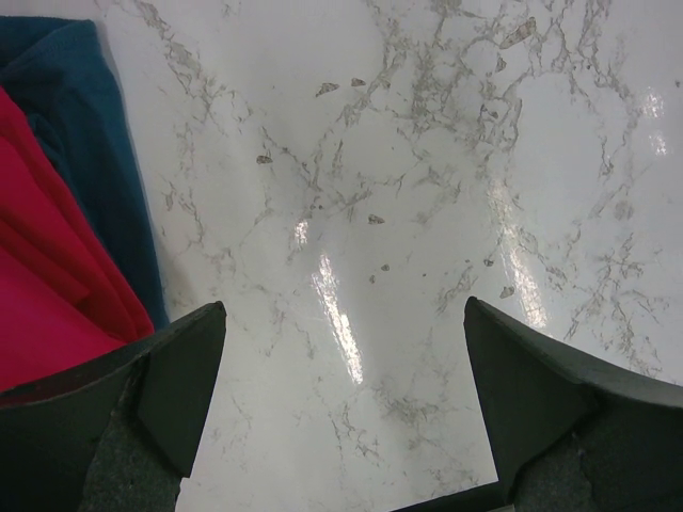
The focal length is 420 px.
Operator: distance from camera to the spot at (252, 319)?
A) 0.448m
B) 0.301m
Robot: B
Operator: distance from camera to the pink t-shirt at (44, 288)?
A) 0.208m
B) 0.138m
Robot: A
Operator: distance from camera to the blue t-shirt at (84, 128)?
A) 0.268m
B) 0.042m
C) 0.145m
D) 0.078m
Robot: A
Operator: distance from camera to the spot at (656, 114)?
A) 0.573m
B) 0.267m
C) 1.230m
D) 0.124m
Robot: B
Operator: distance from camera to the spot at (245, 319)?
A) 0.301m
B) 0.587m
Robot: A
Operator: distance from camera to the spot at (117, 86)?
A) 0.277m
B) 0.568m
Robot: A
